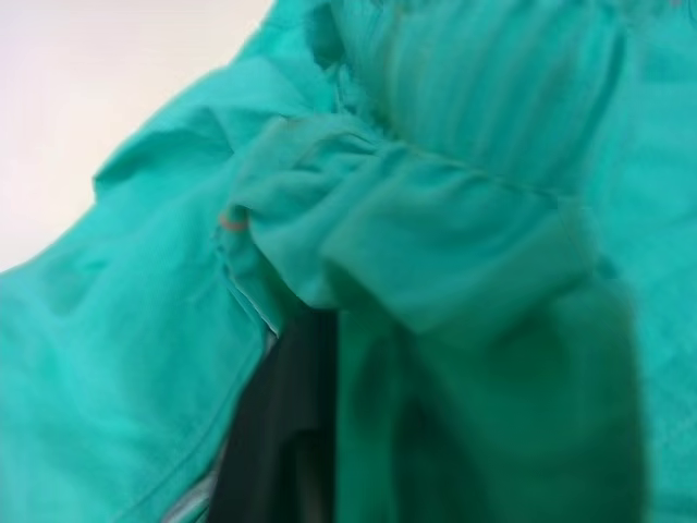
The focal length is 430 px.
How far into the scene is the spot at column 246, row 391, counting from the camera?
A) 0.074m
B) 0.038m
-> A
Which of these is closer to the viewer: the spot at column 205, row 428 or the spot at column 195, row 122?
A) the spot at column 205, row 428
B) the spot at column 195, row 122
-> A
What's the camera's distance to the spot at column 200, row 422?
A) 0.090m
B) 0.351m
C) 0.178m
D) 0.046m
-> A
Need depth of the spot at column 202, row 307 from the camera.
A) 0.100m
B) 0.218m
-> A
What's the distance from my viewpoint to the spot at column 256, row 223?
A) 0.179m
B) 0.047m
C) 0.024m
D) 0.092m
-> D
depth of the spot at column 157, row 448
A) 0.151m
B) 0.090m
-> B
